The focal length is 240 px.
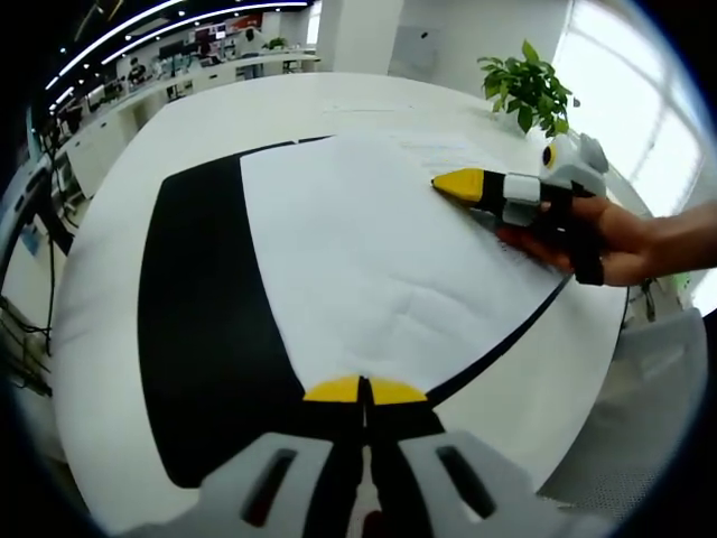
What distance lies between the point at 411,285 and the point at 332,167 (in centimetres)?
15.5

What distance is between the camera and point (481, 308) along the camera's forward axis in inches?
5.98

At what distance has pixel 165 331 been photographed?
0.377ft

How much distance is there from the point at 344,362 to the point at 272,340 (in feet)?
0.14

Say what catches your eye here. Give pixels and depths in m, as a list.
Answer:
- blank page [370, 269]: 0.162 m

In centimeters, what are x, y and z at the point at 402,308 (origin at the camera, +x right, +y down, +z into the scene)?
(2.6, 2.5, 14.7)

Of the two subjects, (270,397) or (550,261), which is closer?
(270,397)

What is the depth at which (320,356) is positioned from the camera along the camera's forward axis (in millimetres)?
124

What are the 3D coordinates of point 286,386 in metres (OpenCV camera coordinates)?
(-0.041, 0.064, 0.114)

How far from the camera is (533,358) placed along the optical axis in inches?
5.50

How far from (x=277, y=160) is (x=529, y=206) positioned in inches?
10.17

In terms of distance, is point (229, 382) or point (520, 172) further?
point (520, 172)

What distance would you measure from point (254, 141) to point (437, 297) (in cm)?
30.1

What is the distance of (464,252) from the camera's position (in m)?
0.18

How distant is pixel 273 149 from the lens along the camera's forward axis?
0.25m

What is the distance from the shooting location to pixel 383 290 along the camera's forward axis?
0.15 meters

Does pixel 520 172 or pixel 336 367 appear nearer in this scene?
pixel 336 367

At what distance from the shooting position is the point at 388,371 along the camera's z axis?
12.4 cm
